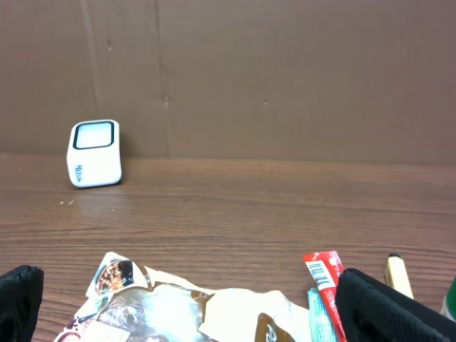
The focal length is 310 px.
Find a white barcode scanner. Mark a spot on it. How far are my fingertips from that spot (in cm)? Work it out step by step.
Where the fingertips would meet: at (189, 282), depth ≈ 9.5 cm
White barcode scanner: at (92, 155), depth ≈ 52.4 cm
Forward = object depth − fingertip depth = 52.4 − 9.5 = 42.9 cm
Right of the fingertips ≈ -16.5 cm
Down from the fingertips ≈ -5.9 cm
Straight-line distance = √(forward² + right² + down²) = √(42.9² + (-16.5)² + (-5.9)²) = 46.3 cm
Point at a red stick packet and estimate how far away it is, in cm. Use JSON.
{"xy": [322, 261], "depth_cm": 29.7}
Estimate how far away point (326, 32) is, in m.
0.500
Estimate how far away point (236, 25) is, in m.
0.523
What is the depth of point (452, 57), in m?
0.480
